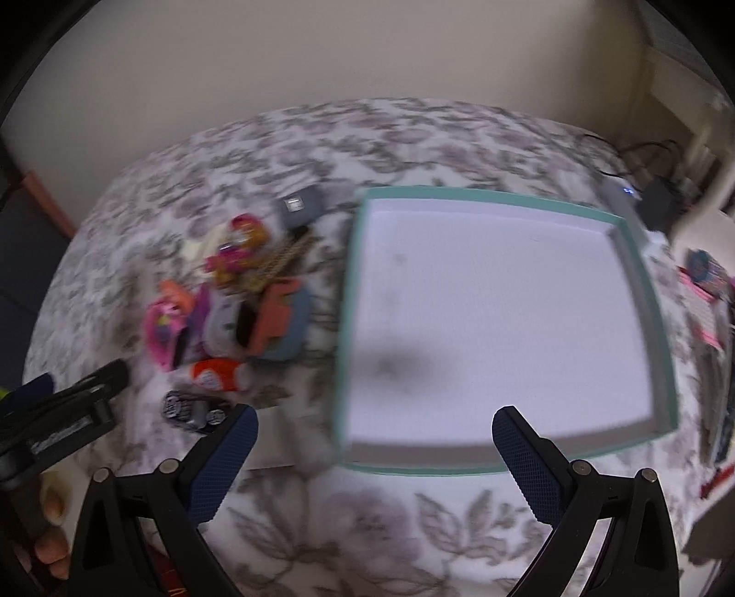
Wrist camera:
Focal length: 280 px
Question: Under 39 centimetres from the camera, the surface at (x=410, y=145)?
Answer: Yes

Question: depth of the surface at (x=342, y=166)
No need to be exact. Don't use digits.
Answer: Thirty centimetres

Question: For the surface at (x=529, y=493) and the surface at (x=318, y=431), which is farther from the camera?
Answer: The surface at (x=318, y=431)

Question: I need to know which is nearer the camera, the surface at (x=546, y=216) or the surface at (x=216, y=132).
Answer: The surface at (x=546, y=216)

